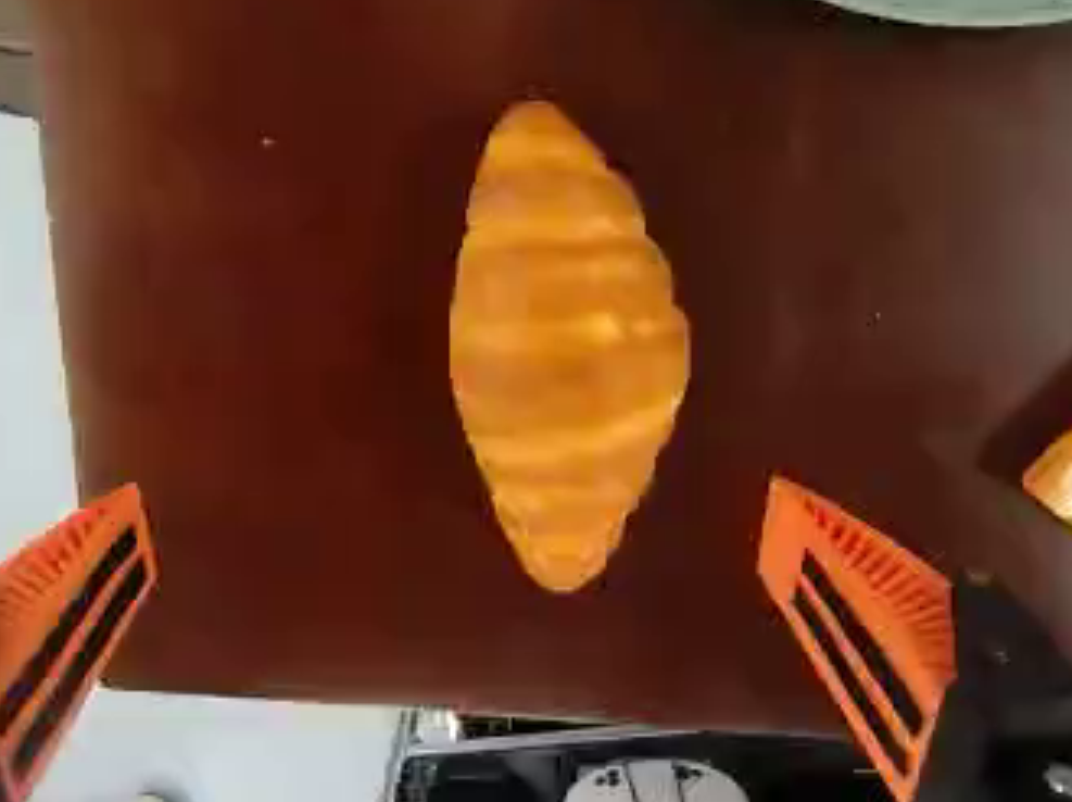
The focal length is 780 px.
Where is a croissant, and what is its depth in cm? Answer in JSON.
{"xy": [571, 337], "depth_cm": 19.9}
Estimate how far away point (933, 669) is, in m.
0.118
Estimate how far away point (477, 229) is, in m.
0.212
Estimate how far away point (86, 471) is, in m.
0.269
